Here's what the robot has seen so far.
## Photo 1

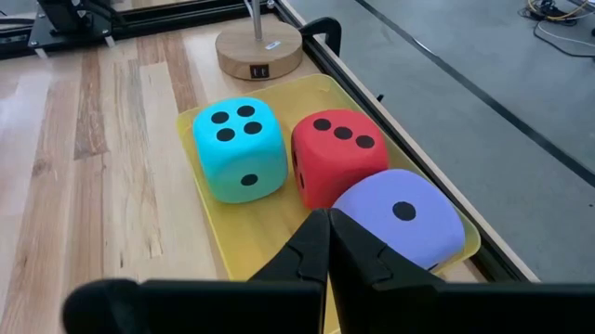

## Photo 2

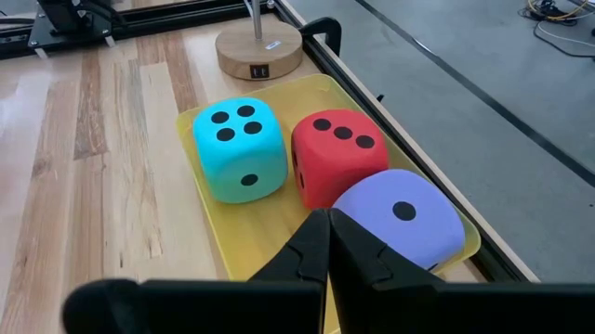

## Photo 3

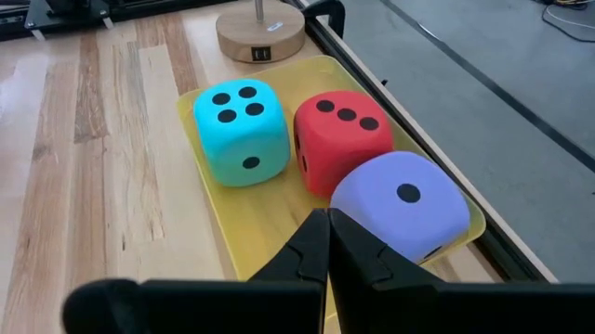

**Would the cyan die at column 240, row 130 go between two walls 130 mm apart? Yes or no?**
yes

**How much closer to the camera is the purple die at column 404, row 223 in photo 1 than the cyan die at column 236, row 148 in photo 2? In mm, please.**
48

